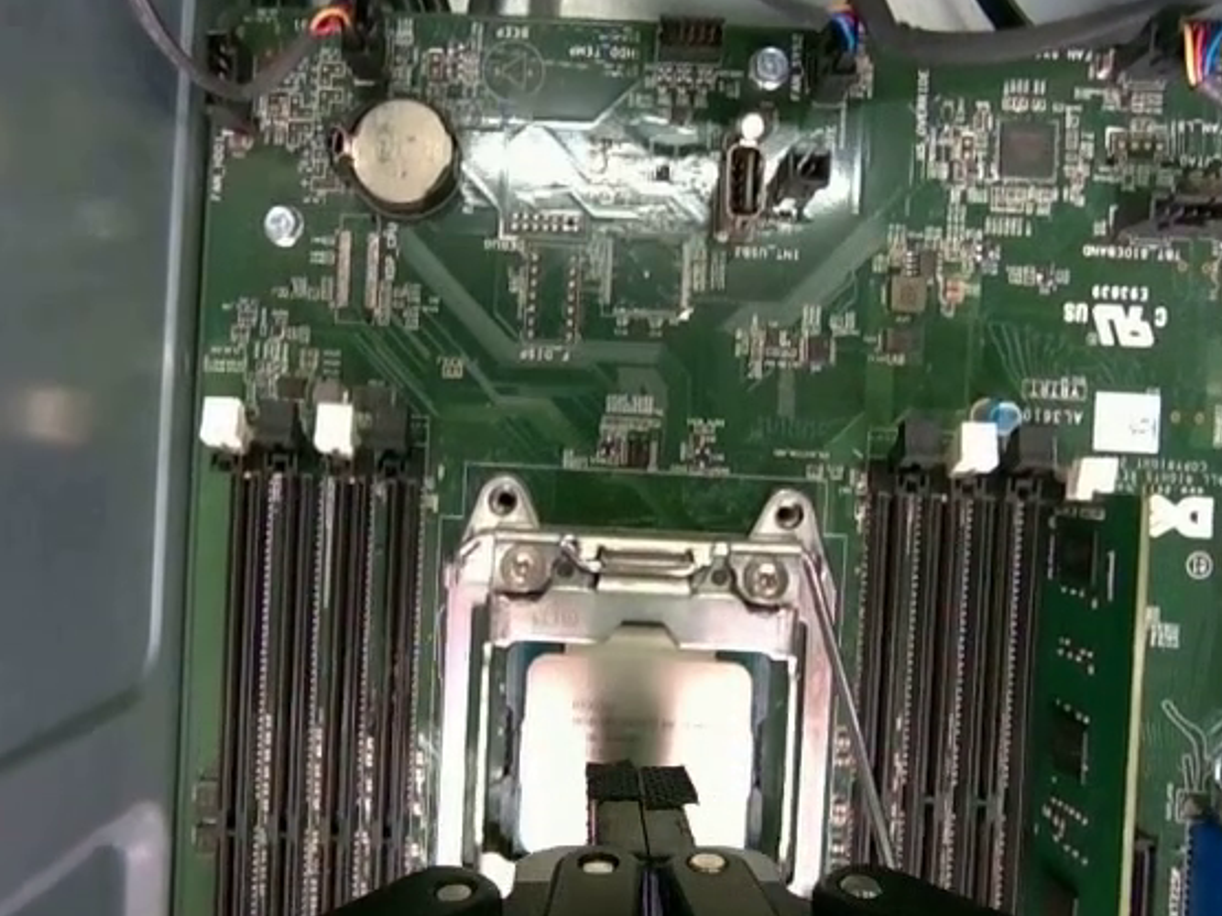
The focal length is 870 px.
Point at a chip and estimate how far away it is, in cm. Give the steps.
Pixel: (1029, 146)
Edges: (998, 150), (1055, 150)
Size in pixels = 1055 - 998 = 57 px
Real size: about 1.1 cm
Distance = focal length * real size / size in pixels = 870 * 1.1 / 57 = 16.8 cm
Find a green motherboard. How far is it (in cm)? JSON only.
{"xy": [666, 271], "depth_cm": 17.2}
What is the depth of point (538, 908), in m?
0.106
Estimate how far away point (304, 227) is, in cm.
17.3
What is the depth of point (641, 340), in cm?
17.2
